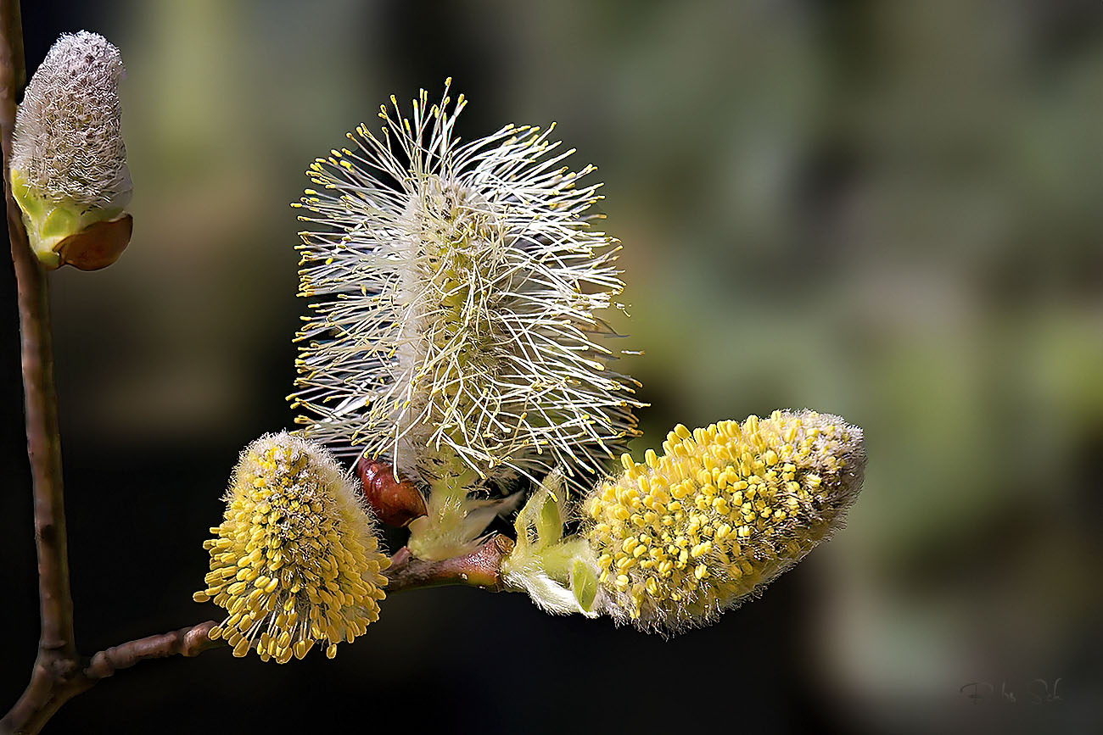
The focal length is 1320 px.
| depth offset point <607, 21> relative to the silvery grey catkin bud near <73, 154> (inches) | 1.8 |
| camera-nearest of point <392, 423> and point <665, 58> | point <392, 423> |
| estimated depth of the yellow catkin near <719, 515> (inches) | 4.8 |
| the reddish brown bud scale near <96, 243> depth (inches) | 4.9 |
